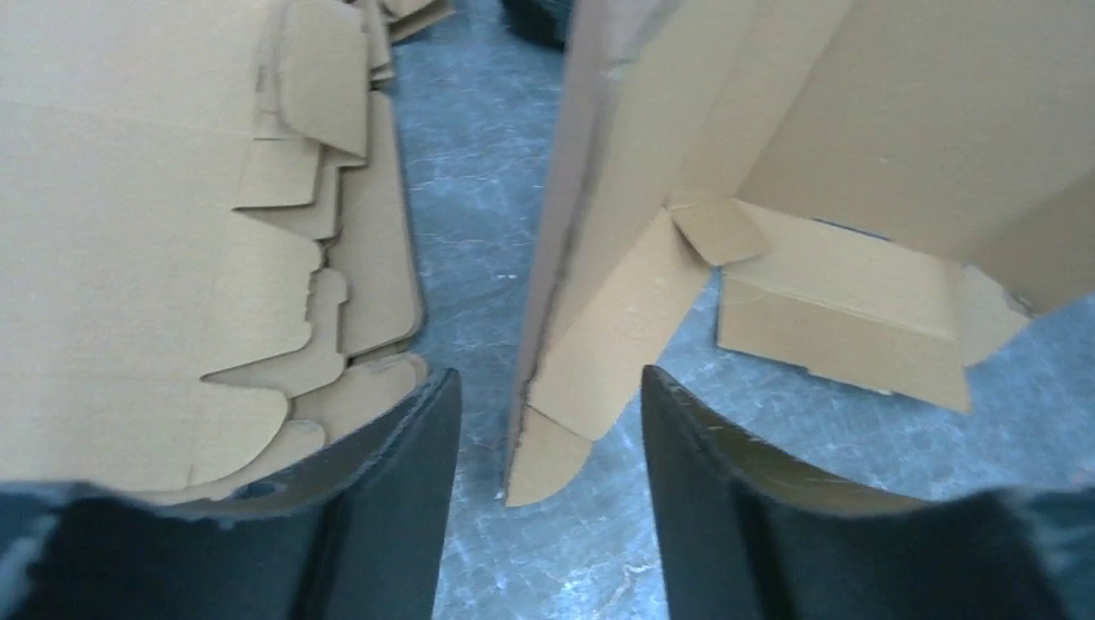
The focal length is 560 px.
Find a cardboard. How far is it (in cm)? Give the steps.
Pixel: (344, 406)
Endpoints: (314, 421), (422, 360)
Apparent span = sqrt((422 - 314)**2 + (421 - 360)**2) = 124 px
Actual span ~ 5.9 cm
Distance = focal length * actual span / apparent span = 560 * 5.9 / 124 = 26.6 cm
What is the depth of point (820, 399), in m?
0.38
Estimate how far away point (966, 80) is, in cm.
29.8
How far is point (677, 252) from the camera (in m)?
0.38
